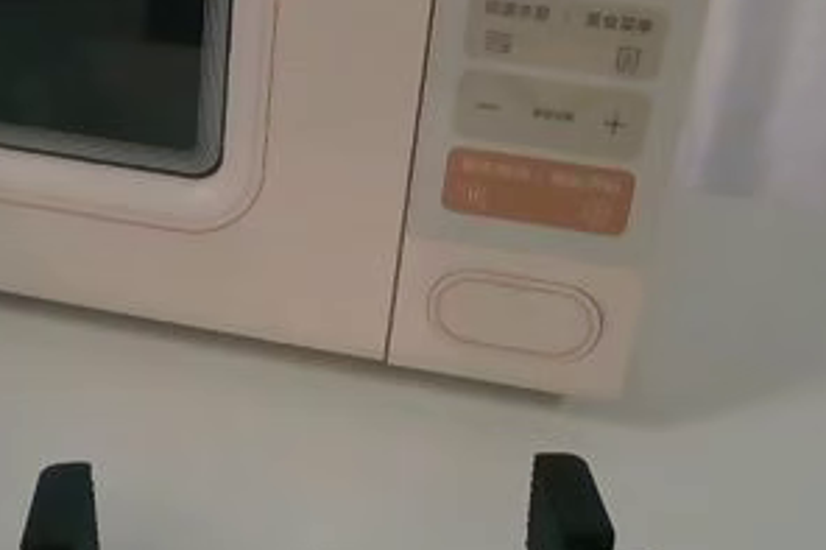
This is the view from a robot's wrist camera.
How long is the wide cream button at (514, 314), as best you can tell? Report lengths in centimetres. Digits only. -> 6
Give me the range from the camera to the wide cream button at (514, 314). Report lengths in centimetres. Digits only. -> 37
